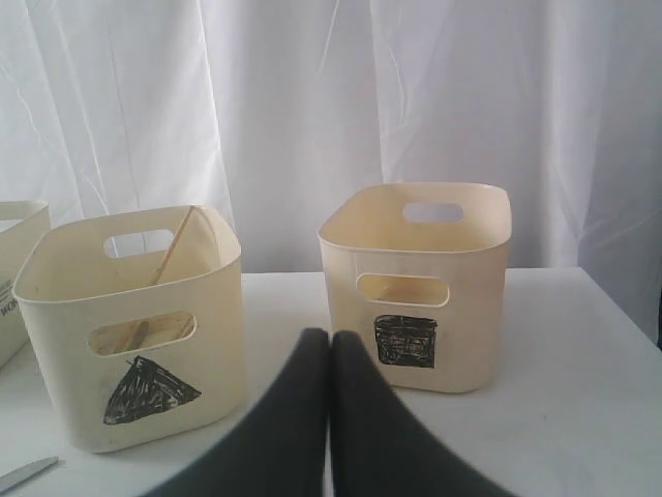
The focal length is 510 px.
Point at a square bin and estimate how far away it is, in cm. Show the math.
Location: (476, 300)
Edges: (327, 288), (503, 288)
Size in pixels = 503 − 327 = 176 px
Actual size ≈ 15.7 cm
Depth = focal length × actual size / size in pixels = 510 × 15.7 / 176 = 45.5 cm
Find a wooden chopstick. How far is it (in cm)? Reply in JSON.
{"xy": [169, 253], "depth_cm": 61.6}
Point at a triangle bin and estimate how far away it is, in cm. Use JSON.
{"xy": [62, 342], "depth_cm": 38.9}
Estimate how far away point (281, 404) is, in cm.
8.2
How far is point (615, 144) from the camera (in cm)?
69.9
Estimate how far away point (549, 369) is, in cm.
50.1
